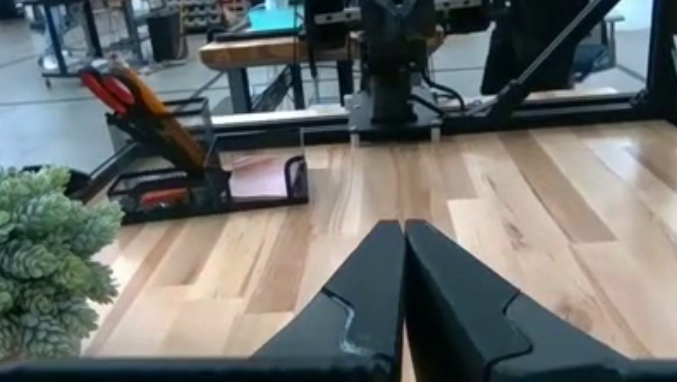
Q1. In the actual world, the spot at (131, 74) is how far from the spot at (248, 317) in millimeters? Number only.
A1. 309

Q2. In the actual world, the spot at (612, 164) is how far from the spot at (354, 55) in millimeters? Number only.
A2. 344

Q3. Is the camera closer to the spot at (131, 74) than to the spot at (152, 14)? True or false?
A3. true

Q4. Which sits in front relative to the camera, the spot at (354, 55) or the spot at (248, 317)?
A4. spot at (248, 317)

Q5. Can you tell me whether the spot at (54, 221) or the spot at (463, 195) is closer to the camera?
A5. spot at (54, 221)

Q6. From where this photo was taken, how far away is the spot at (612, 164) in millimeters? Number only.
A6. 604

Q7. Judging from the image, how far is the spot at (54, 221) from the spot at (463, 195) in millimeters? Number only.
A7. 381

